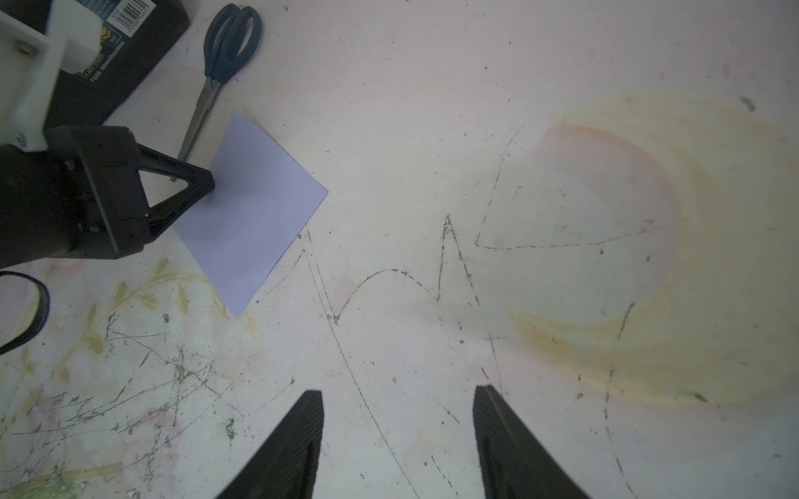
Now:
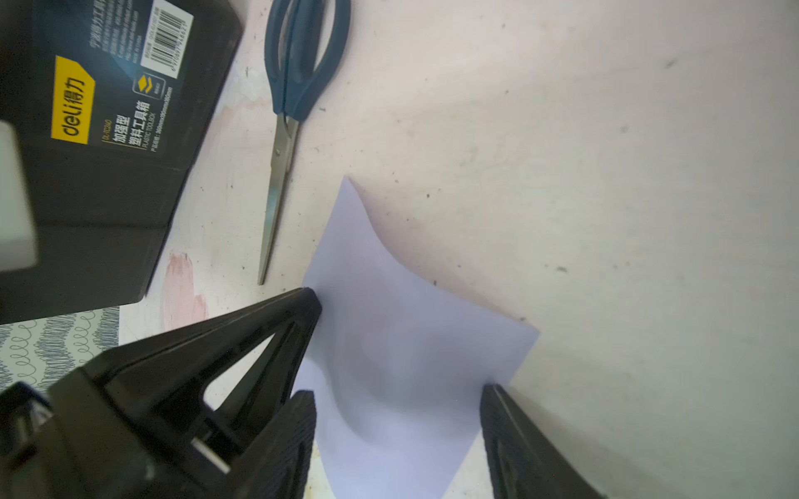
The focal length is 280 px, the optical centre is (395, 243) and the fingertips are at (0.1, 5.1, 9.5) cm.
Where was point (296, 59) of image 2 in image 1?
[225, 49]
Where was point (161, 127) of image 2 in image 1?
[105, 66]
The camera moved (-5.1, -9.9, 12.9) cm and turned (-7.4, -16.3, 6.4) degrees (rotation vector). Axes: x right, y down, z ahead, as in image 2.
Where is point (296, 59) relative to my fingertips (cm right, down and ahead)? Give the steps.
Same point in image 1: (225, 49)
Lens distortion: small, but non-square pixels can throw off triangulation
Depth ≈ 14.9 cm
Right of the camera ≈ -5.3 cm
Down from the camera ≈ -9.2 cm
Offset = (right, down, depth) - fingertips = (-5.3, -9.2, 14.9) - (0.1, 5.1, 9.5) = (-5.4, -14.3, 5.4) cm
If I closed now, would that point be between the fingertips? no
